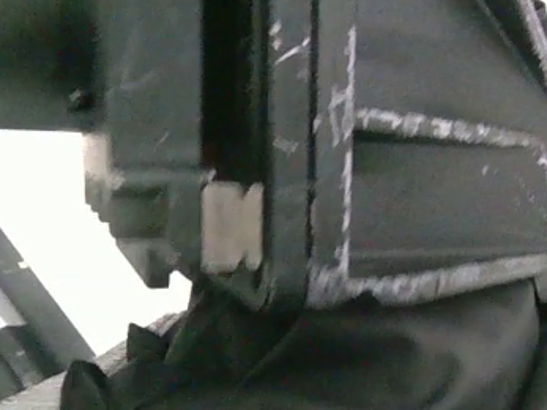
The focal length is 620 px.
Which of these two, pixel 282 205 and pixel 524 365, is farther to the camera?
pixel 524 365

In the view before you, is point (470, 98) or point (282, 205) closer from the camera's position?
point (282, 205)

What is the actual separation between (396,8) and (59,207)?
1.184 feet

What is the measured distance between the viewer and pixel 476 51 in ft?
0.313

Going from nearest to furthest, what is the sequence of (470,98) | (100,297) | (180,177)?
(180,177)
(470,98)
(100,297)

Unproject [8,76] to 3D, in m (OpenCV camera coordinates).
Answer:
(-0.032, -0.015, 0.080)

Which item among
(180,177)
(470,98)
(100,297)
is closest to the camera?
(180,177)

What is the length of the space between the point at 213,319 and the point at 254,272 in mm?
20

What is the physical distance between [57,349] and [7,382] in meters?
0.034

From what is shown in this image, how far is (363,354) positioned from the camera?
0.278ft

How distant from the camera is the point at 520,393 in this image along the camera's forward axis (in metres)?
0.094

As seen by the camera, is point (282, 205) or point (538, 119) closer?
point (282, 205)

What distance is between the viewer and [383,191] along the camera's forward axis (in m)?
0.085

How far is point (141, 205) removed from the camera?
7.1cm

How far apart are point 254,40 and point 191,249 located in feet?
0.082

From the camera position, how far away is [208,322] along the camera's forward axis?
0.298 feet

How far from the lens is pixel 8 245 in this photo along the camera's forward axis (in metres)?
0.418

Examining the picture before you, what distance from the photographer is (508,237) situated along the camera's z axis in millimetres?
98

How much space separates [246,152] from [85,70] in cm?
2.4

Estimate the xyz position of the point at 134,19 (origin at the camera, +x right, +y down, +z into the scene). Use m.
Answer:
(-0.014, -0.019, 0.068)

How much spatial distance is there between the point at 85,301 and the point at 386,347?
1.116 ft

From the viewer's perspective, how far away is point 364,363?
8.5 cm

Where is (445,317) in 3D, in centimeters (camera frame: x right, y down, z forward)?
(2.6, 1.7, 9.0)
